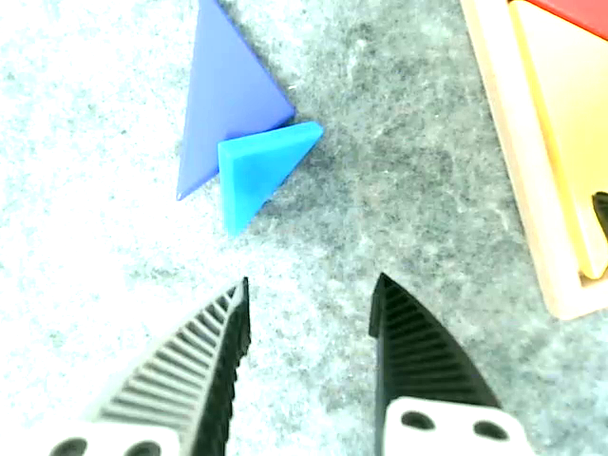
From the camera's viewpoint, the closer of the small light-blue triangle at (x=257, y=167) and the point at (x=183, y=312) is the small light-blue triangle at (x=257, y=167).
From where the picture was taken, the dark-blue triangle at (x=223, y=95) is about 5.4 in away.
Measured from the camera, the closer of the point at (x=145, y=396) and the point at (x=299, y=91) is the point at (x=145, y=396).
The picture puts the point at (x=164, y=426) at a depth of 3.0 in.
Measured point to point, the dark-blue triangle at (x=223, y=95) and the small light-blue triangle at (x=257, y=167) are 1.0 in apart.
